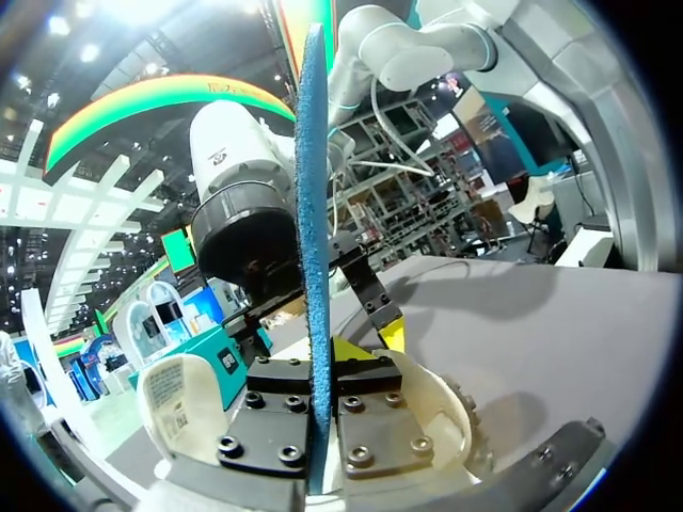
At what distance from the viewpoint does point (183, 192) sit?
19.125 feet

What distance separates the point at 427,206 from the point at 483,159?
334.2 centimetres

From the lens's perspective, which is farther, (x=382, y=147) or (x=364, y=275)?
(x=382, y=147)

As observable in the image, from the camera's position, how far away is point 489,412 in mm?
116

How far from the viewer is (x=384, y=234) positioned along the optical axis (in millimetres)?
2325

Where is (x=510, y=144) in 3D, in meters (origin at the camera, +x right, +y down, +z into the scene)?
(3.571, -2.234, 3.087)

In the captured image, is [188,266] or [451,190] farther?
[188,266]

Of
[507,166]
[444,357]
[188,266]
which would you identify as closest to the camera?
[444,357]

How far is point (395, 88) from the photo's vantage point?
30.0cm

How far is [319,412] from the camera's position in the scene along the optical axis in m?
0.069

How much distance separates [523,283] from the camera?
0.806 ft

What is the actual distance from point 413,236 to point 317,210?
2377 millimetres

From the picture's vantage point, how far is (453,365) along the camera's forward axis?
0.205 m

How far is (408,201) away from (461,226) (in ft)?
3.468

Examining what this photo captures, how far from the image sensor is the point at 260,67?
3.623m

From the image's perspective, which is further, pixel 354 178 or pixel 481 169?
pixel 481 169

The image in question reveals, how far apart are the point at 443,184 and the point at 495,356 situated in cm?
269.3

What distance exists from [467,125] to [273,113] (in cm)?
477.9

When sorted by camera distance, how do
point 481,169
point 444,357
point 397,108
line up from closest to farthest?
point 444,357 < point 397,108 < point 481,169

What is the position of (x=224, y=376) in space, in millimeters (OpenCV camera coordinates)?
(-231, 256, 389)

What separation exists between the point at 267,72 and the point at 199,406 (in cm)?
597.7

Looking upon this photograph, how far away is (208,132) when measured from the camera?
0.647ft

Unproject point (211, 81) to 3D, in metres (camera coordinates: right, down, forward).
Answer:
(-2.444, -3.489, 3.022)
